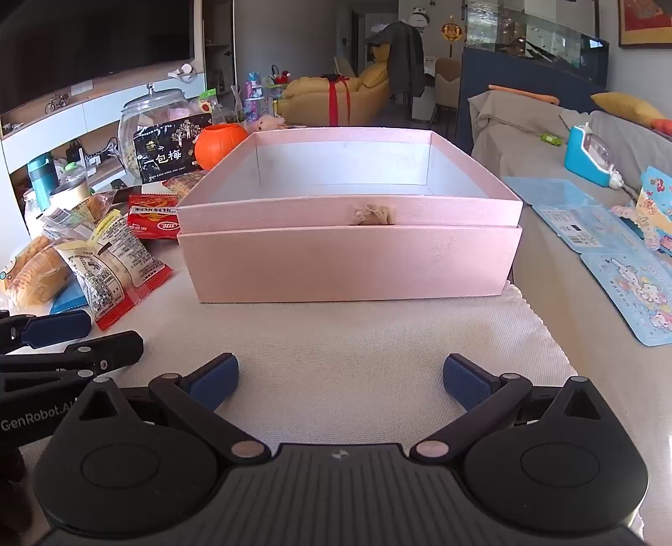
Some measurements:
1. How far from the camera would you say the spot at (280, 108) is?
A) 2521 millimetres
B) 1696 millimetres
B)
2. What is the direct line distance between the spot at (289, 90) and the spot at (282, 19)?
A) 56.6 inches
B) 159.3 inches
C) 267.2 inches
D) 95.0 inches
D)
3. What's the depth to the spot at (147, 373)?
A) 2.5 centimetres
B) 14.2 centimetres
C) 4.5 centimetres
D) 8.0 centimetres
B)
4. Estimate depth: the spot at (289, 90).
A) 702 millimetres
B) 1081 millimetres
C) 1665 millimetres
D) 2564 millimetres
C)
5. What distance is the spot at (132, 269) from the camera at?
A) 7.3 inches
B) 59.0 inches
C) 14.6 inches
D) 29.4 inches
A)
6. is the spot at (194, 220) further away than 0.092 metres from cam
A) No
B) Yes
B)
